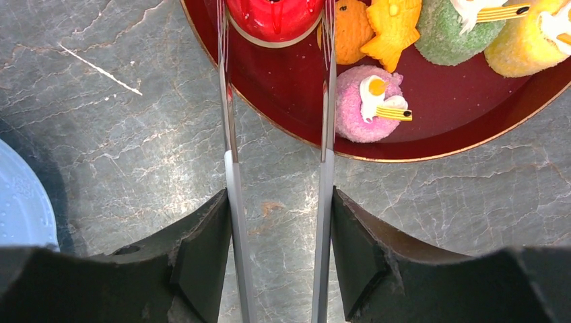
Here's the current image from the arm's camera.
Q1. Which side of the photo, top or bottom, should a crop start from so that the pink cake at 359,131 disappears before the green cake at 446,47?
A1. Bottom

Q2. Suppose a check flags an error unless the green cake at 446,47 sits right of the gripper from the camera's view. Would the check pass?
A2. Yes

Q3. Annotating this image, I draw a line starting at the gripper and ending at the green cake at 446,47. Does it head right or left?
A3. Right

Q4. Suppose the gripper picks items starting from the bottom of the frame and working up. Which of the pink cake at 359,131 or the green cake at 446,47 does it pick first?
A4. The pink cake

